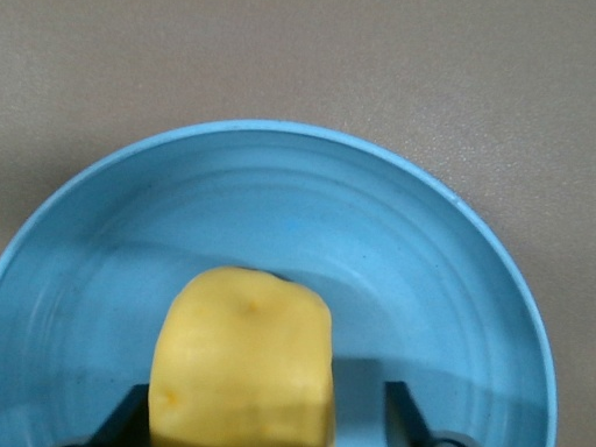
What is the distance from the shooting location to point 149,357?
0.162 meters

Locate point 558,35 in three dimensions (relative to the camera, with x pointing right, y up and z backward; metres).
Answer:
(0.090, 0.065, -0.155)

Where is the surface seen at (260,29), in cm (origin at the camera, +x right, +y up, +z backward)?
(-1.3, 6.7, -15.9)

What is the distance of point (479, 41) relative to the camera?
15.7cm

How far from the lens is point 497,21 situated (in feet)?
0.511

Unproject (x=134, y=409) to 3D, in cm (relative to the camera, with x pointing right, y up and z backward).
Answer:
(-5.0, -5.7, -13.5)

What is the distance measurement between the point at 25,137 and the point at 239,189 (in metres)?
0.083

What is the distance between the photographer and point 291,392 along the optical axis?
0.117m

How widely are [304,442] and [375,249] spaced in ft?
0.220

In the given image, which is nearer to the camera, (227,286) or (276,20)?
(227,286)

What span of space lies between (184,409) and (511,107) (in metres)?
0.144

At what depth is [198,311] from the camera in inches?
4.83

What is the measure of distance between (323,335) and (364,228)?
0.043 m

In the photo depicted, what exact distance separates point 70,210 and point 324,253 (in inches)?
3.38

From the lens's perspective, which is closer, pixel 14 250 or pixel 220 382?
pixel 220 382

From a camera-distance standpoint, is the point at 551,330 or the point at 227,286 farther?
the point at 551,330

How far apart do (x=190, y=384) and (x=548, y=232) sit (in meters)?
0.133

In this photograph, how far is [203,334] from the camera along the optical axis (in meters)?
0.119

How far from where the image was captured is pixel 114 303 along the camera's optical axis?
16.0cm

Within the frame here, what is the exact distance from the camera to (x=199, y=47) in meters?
0.160

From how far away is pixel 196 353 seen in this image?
11.7cm
